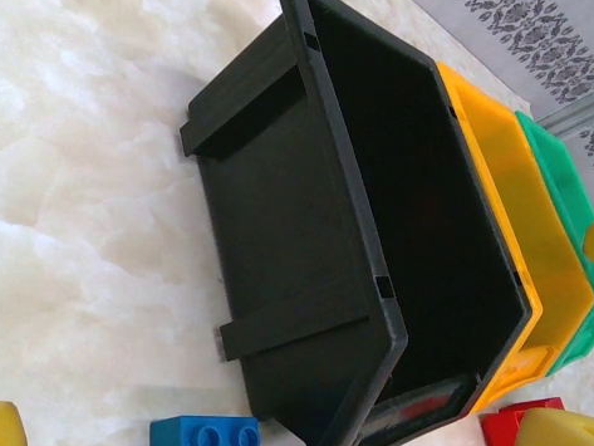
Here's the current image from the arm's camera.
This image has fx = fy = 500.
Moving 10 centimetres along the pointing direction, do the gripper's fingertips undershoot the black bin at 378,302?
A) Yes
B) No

B

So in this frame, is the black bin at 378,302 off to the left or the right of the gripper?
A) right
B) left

A

